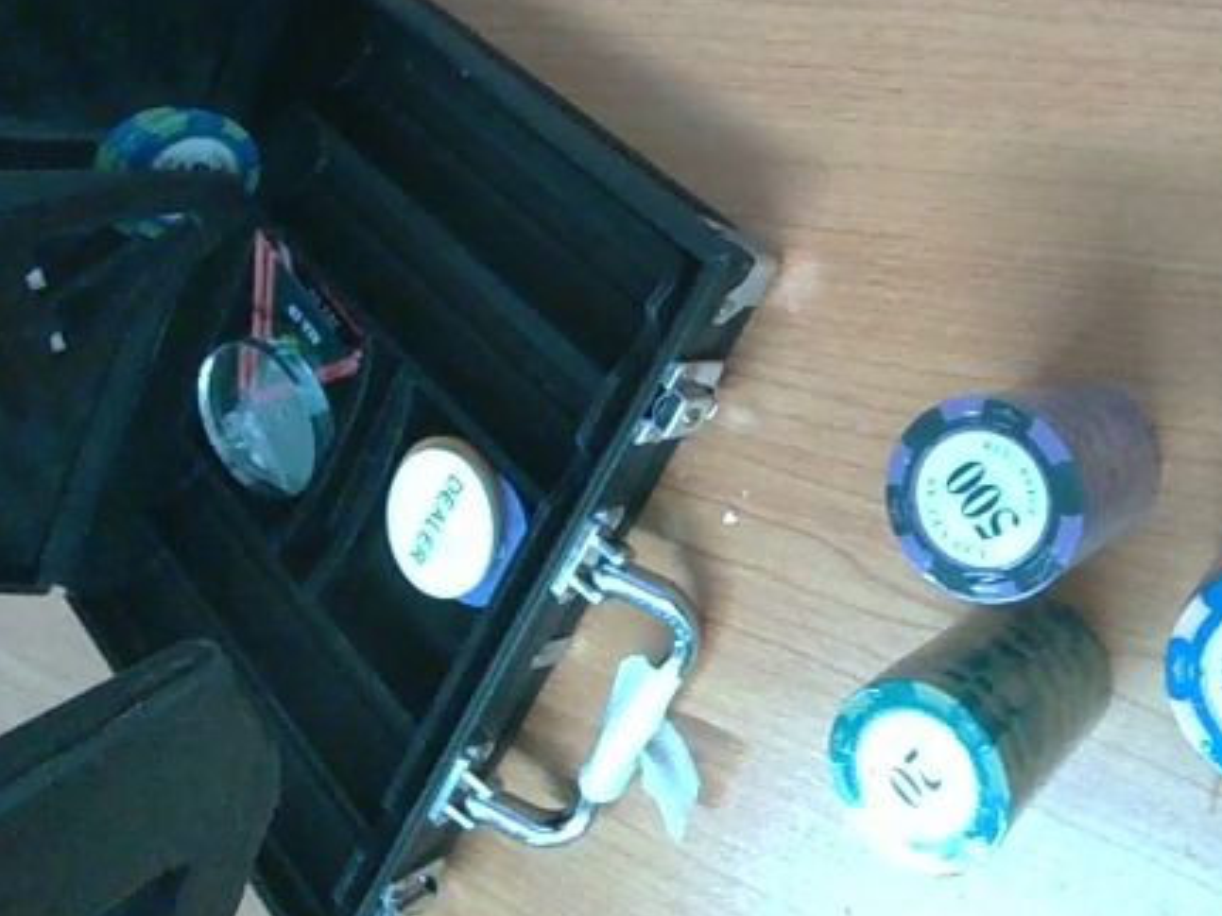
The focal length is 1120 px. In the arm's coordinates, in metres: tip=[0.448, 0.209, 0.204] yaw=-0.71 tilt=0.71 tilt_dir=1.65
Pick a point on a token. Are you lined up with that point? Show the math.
Token: at (1007, 486)
Where the gripper would land, going straight down: (1212, 475)
Offset right in the image: about -0.024 m
Offset up in the image: about 0.003 m
Image right, in the arm's axes = (cos(yaw), sin(yaw)) = (cos(-0.71), sin(-0.71)) = (0.758, -0.652)
Image up, in the arm's axes = (-sin(yaw), cos(yaw)) = (0.652, 0.758)
Move = offset right * image right + offset up * image up = -0.024 * (0.758, -0.652) + 0.003 * (0.652, 0.758) = (-0.016, 0.018) m
Goal = tip + move = (0.448, 0.209) + (-0.016, 0.018) = (0.432, 0.227) m
Length of the move = sqrt((-0.016)^2 + 0.018^2) = 0.024 m
Lined up (within 0.02 m)? 0.024 >= 0.02, so no
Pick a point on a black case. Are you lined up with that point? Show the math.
Black case: at (548, 296)
Where the gripper would land, going straight down: (1212, 475)
Offset right in the image: about -0.192 m
Offset up in the image: about 0.044 m
Image right, in the arm's axes = (cos(yaw), sin(yaw)) = (cos(-0.71), sin(-0.71)) = (0.758, -0.652)
Image up, in the arm's axes = (-sin(yaw), cos(yaw)) = (0.652, 0.758)
Move = offset right * image right + offset up * image up = -0.192 * (0.758, -0.652) + 0.044 * (0.652, 0.758) = (-0.117, 0.159) m
Goal = tip + move = (0.448, 0.209) + (-0.117, 0.159) = (0.331, 0.368) m
Length of the move = sqrt((-0.117)^2 + 0.159^2) = 0.197 m
Lined up (within 0.02 m)? 0.197 >= 0.02, so no
